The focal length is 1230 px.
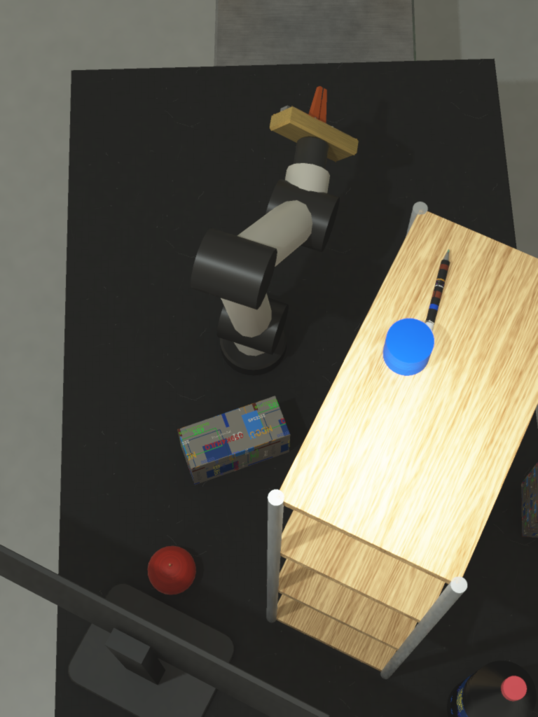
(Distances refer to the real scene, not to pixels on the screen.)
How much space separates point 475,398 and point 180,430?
764 mm

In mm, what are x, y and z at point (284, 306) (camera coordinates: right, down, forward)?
(24, -83, 1947)

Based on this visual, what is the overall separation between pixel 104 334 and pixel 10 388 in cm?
87.4

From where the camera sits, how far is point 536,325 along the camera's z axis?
1270mm

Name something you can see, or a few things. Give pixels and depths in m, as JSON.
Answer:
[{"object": "pen", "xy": [438, 291], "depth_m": 1.272}, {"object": "box", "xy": [235, 440], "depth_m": 1.914}]

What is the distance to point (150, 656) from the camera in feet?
5.47

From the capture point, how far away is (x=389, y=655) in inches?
73.96

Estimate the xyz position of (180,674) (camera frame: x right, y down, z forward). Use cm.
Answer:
(-13.5, 48.2, 187.4)

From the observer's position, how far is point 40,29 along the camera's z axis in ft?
10.62

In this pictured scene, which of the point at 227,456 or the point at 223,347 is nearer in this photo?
the point at 227,456

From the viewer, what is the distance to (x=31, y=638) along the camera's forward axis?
2.68 metres

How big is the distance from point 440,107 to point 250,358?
0.61 meters

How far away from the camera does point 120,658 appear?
1718 millimetres

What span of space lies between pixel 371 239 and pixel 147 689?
2.778 feet

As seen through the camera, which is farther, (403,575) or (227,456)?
(227,456)

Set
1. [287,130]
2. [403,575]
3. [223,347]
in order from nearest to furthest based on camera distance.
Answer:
[403,575]
[287,130]
[223,347]

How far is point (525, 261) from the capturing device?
51.01 inches

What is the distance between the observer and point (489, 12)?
3.26 meters
